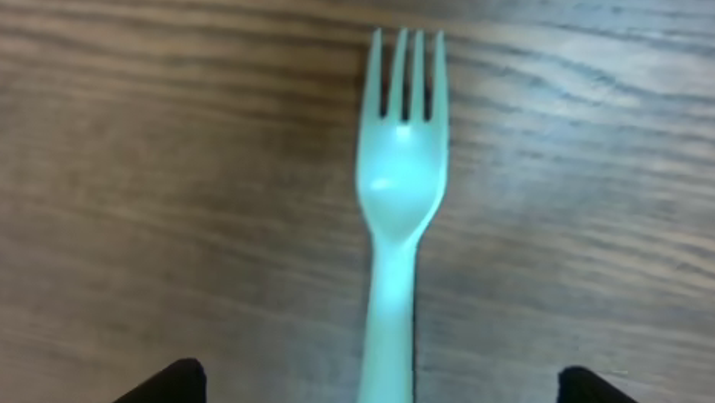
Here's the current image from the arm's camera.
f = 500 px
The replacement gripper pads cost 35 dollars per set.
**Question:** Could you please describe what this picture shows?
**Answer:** A pale teal fork lies on a brown wood-grain surface, with two black gripper tips showing at the bottom edge.

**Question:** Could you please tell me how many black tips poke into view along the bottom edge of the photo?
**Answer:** Two black tips.

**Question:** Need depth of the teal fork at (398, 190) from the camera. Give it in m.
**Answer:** 0.136

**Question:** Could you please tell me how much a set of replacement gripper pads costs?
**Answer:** 35 dollars.

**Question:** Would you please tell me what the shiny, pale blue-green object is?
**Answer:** It is a fork.

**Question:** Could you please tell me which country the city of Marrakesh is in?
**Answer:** Marrakesh is in Morocco.

